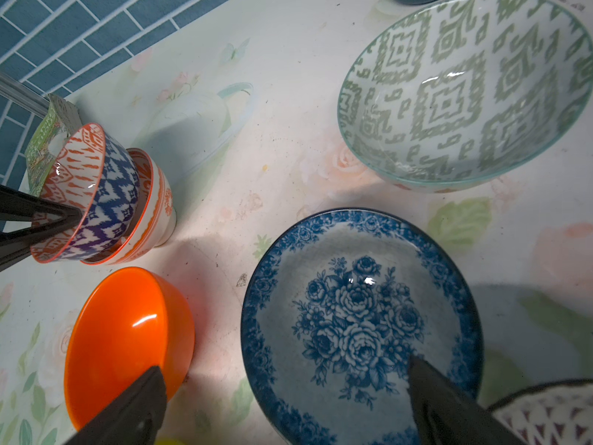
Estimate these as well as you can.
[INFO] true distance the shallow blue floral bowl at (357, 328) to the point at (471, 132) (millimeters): 147
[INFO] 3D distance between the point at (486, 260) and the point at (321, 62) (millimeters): 227
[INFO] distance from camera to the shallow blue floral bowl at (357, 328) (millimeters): 168
